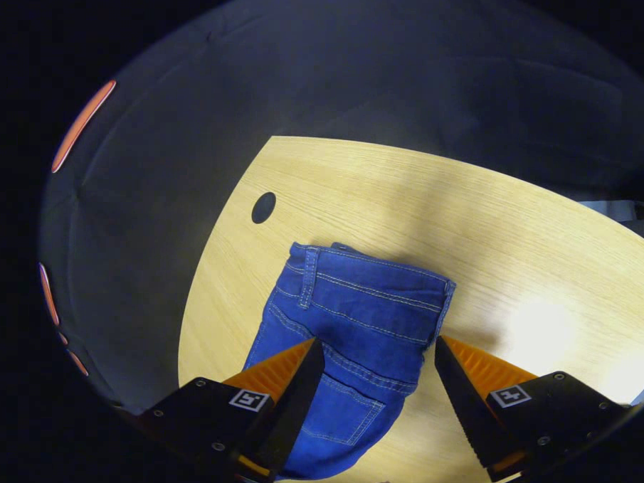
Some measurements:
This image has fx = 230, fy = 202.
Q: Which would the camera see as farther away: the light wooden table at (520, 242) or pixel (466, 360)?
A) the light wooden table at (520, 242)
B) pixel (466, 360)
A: A
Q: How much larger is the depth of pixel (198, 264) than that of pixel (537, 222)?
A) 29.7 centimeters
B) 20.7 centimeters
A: A
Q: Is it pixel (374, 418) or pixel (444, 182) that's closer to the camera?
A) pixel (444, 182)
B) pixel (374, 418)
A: B
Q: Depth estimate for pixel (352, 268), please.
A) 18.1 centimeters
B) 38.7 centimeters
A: A
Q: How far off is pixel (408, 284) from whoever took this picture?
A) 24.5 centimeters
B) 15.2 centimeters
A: B
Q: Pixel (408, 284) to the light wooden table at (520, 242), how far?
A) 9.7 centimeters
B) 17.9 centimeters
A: A
